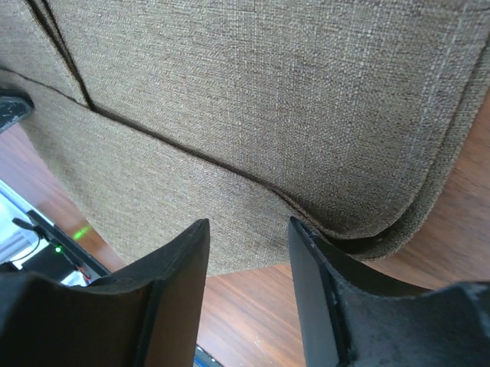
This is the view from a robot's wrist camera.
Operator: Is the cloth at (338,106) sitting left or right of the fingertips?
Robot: Right.
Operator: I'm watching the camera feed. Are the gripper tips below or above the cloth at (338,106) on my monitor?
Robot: Below.
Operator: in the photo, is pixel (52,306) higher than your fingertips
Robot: No.
